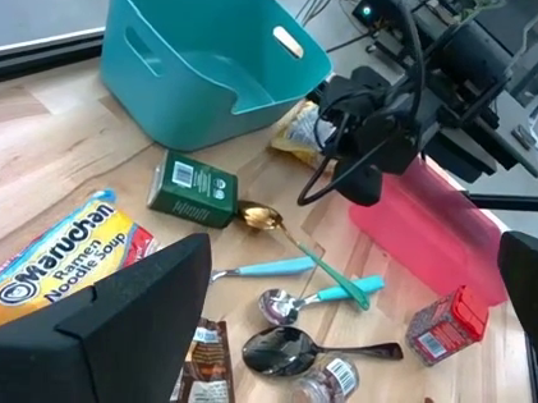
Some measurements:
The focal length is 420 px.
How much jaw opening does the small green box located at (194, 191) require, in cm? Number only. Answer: 6.0
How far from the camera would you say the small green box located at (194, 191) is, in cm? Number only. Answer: 40.7
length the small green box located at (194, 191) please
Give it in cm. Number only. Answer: 8.4
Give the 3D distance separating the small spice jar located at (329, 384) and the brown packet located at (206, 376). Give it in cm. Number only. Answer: 10.4
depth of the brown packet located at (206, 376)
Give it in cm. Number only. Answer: 30.9
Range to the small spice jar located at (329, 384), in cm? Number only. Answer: 34.9
